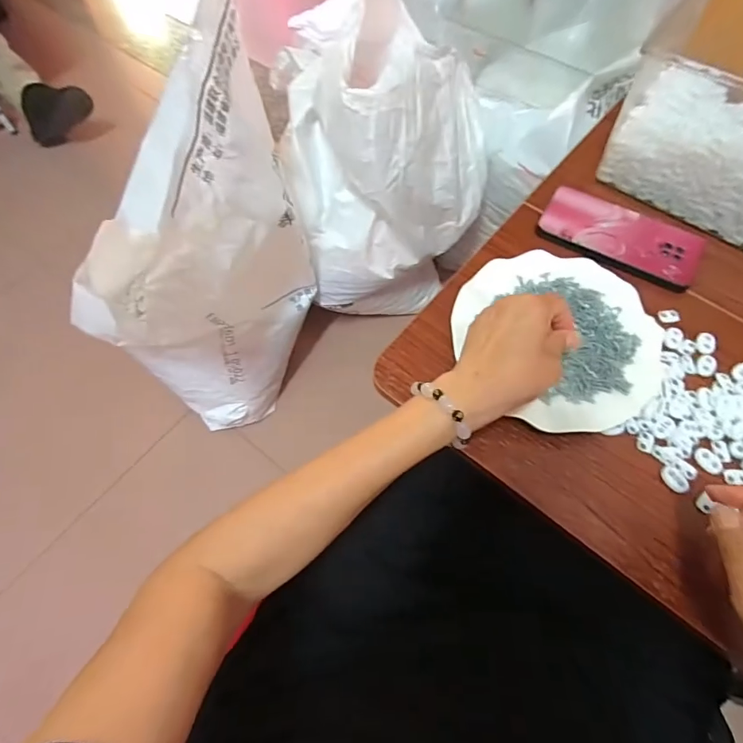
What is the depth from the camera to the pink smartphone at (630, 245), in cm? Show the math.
Opposite edges: (546, 207), (697, 268)
True size across the view ≈ 17.5 cm
Apparent size = √((697 − 546)² + (268 − 207)²) = 163 px
Focal length ≈ 440 px
Distance from the camera = focal length × true size ÷ apparent size = 440 × 17.5 ÷ 163 = 47.2 cm
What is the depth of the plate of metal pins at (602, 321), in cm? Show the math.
Opposite edges: (452, 341), (662, 341)
True size across the view ≈ 19.7 cm
Apparent size = 662 − 452 = 210 px
Distance from the camera = focal length × true size ÷ apparent size = 440 × 19.7 ÷ 210 = 41.3 cm
